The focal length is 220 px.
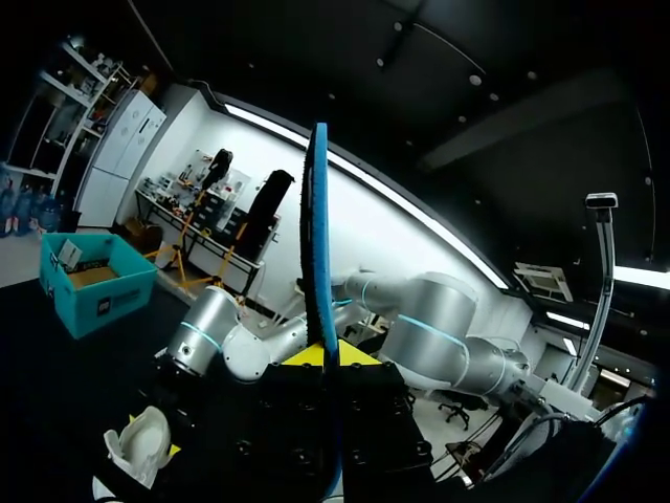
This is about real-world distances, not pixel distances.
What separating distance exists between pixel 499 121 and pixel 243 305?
10.501 ft

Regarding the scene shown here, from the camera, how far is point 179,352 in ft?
1.01

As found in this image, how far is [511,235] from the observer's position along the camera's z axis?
3.19 meters

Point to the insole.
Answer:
[316, 263]

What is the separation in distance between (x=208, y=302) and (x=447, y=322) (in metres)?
0.44

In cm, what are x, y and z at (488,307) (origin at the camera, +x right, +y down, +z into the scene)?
(335.9, 109.2, 384.2)

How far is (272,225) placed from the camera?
9.143ft

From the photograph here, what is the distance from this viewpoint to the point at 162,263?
2343 mm

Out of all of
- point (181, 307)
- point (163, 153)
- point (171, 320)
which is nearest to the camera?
point (171, 320)

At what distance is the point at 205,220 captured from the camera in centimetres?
254.1

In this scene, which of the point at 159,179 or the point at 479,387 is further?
the point at 159,179

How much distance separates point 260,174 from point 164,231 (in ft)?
6.09

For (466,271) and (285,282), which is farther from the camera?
(466,271)

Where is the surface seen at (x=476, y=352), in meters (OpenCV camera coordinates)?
(0.246, 0.163, 0.294)

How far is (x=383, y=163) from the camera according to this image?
9.767ft

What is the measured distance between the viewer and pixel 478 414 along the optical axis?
8.666 feet

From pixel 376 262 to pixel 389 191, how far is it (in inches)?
43.52

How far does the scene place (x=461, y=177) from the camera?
2.85 meters
